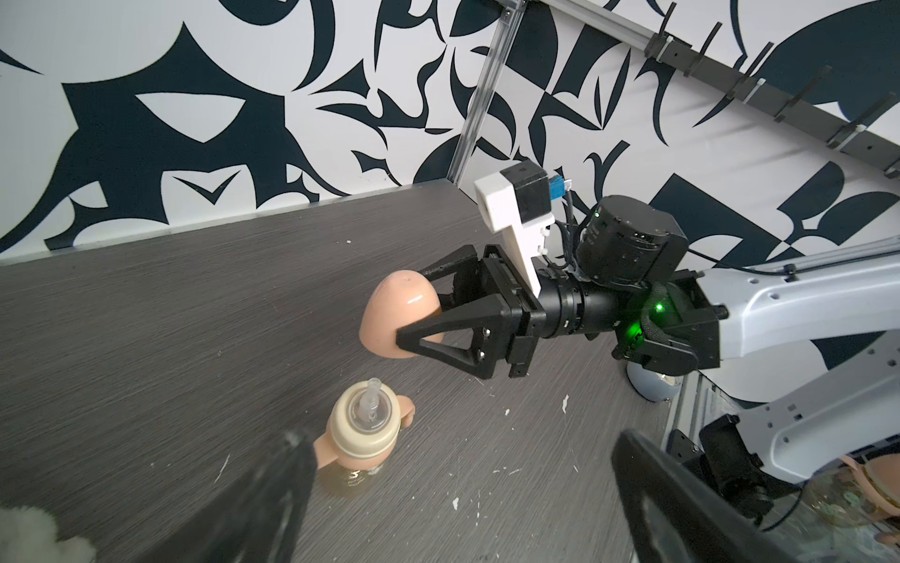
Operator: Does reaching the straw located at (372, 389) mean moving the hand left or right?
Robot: Left
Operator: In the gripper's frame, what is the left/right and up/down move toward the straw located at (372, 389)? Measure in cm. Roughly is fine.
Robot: 7 cm to the left; 11 cm down
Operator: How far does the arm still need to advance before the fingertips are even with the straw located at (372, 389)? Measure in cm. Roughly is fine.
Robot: 13 cm
